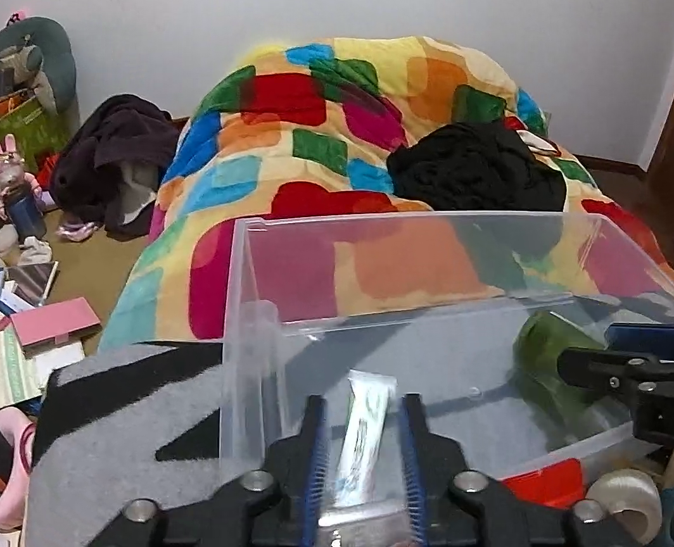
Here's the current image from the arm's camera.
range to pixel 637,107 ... 1605 millimeters
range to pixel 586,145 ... 1816 millimeters
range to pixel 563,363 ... 159 millimeters
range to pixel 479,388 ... 207 millimeters
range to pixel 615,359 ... 130 millimeters
